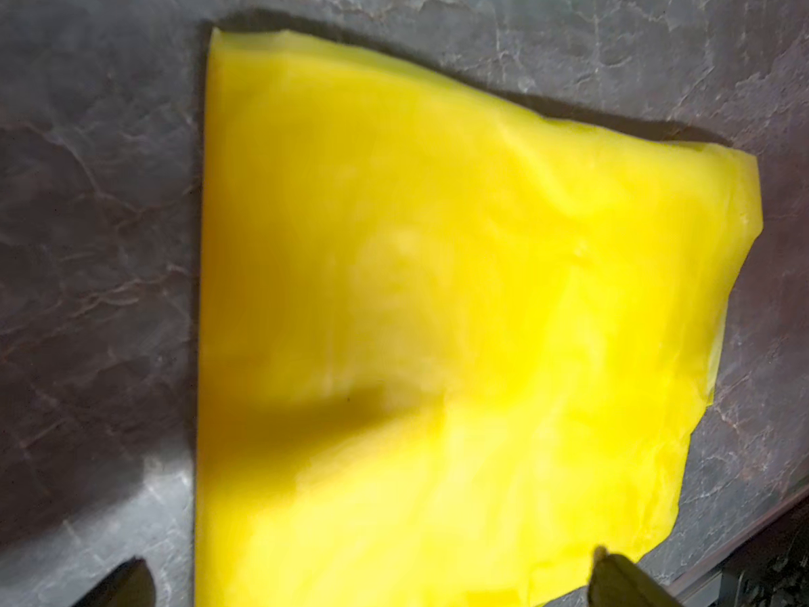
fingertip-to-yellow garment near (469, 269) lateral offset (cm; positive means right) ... 2.9
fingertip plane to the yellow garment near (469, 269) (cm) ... 6.5
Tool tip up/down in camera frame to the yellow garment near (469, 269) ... up
